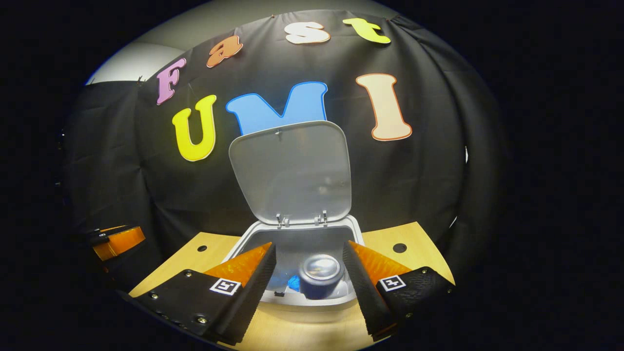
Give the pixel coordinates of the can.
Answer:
(321, 276)

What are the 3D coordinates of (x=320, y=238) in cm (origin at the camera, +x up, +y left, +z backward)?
(-14.0, -2.4, -30.2)

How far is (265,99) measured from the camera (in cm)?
45.8

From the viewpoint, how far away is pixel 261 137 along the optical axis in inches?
8.83

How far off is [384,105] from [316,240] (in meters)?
0.53

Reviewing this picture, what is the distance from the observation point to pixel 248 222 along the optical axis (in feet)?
1.98

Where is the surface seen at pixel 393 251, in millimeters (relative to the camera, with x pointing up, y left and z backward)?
(-295, -304, -446)

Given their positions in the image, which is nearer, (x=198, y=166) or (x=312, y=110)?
(x=312, y=110)

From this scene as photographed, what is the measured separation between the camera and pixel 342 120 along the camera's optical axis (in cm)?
48.0

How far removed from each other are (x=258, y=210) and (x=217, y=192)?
399mm

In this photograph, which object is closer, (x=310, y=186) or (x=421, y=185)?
(x=310, y=186)

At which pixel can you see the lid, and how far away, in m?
(291, 172), 0.253 m

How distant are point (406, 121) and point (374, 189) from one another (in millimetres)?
322

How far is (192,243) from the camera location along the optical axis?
0.55 metres

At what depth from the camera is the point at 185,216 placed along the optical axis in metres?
0.62

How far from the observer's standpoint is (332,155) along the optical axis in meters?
0.24

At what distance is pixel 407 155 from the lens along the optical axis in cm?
50.2

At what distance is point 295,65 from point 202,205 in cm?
77.3

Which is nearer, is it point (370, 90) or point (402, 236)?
point (370, 90)

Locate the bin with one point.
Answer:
(312,302)
